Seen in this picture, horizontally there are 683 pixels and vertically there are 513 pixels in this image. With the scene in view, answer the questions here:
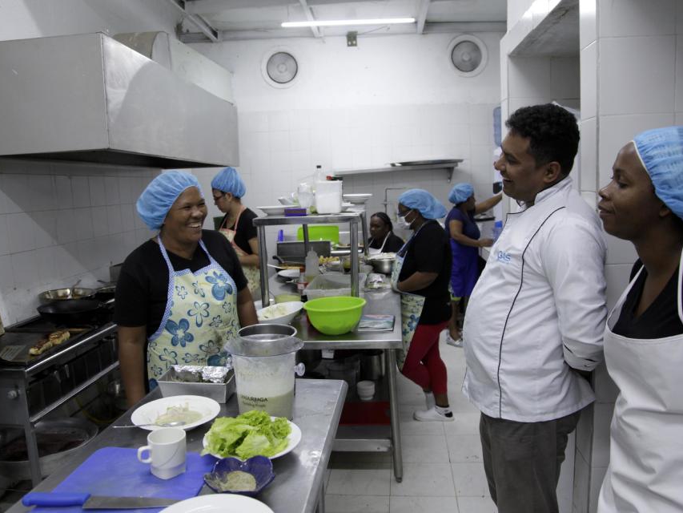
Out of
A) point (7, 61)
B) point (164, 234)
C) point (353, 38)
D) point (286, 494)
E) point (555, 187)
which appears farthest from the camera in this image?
point (353, 38)

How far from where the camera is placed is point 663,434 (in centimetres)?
116

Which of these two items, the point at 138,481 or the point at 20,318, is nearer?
the point at 138,481

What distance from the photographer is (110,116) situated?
2.65 meters

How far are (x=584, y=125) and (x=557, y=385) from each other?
94 centimetres

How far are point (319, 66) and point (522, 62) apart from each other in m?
4.09

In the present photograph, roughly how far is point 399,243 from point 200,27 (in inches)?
132

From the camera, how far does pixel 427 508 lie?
2.60 m

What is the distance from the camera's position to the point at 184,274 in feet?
6.40

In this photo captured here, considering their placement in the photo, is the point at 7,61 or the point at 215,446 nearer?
the point at 215,446

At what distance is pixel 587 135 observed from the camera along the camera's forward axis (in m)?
1.85

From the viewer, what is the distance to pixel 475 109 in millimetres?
6263

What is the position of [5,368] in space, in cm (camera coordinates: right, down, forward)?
(-149, 49, 226)

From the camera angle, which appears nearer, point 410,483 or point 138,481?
point 138,481

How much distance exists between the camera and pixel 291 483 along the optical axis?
112cm

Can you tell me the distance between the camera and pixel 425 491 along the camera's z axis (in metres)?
2.75

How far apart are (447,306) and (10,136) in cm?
269

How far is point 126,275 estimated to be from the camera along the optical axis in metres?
1.86

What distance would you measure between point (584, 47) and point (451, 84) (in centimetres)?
469

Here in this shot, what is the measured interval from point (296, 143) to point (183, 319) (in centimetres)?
470

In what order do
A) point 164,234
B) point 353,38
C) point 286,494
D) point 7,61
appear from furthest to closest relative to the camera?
point 353,38 > point 7,61 > point 164,234 > point 286,494

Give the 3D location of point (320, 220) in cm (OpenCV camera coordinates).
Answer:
(-10, -18, 258)

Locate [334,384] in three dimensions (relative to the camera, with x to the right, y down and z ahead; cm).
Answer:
(-2, 41, 166)
